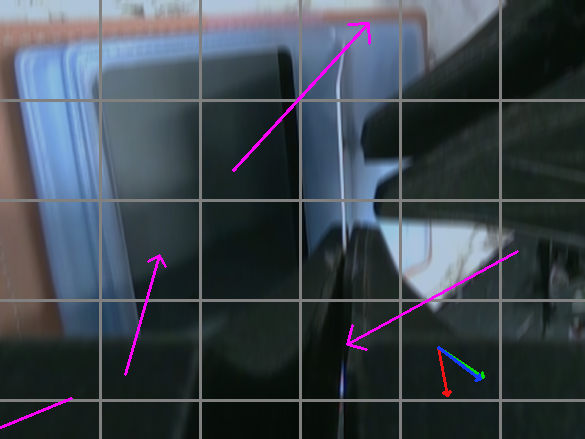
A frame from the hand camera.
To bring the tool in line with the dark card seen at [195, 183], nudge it left.
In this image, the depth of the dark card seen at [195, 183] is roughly 14 centimetres.
